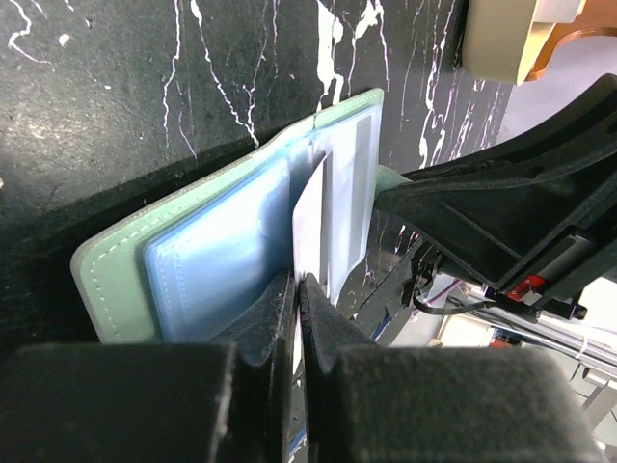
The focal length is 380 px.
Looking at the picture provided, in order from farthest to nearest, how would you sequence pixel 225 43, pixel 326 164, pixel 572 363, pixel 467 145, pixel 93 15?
pixel 572 363 > pixel 467 145 > pixel 326 164 > pixel 225 43 > pixel 93 15

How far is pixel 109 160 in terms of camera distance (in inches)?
3.36

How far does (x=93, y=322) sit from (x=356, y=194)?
13.1 cm

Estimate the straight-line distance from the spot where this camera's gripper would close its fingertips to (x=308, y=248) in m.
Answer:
0.016

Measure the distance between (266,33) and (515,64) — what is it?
0.214 metres

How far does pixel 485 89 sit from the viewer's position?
0.396m

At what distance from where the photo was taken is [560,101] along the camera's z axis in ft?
1.871

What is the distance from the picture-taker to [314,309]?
10.4 cm

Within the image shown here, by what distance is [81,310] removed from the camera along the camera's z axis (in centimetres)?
9.2

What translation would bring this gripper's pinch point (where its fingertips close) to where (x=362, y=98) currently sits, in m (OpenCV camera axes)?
(0.029, -0.080, 0.020)

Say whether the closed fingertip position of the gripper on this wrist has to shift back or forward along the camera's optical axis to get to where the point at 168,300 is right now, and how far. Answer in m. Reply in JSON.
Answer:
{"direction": "back", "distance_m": 0.049}

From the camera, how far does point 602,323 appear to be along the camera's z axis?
1.234ft

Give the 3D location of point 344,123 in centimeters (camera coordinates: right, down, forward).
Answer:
(1.8, -4.5, 15.6)

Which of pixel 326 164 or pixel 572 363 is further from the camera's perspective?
pixel 572 363

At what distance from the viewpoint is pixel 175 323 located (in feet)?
0.346

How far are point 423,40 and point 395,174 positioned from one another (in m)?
0.078

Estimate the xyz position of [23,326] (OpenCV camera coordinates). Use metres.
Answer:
(-0.061, 0.020, 0.082)

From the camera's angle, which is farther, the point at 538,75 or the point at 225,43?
the point at 538,75

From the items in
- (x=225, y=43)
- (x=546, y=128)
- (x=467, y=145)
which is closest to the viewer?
(x=225, y=43)

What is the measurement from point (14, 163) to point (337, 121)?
11.4 centimetres

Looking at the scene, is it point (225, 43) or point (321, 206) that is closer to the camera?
point (225, 43)

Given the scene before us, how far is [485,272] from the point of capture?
0.203 m

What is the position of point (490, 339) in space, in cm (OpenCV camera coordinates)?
(39.2, 21.8, 78.0)

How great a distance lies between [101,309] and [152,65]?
0.189 ft

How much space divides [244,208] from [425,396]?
0.092 metres

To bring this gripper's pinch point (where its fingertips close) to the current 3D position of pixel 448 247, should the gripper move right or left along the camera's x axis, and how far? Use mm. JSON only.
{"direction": "right", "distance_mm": 83}

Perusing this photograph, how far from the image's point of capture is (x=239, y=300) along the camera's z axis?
128 mm
